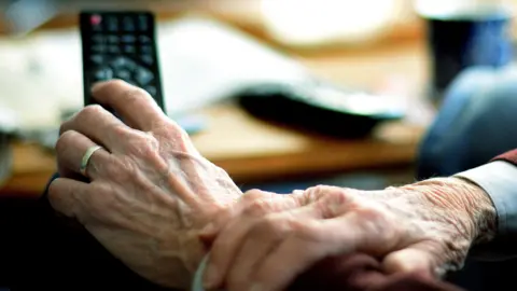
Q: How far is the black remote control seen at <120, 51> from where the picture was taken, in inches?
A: 35.3 in, roughly.
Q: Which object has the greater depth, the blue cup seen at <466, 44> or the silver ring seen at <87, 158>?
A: The blue cup is further.
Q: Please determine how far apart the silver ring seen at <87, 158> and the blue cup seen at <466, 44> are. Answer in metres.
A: 0.527 m
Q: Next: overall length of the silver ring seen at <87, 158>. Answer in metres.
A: Probably 0.019 m.
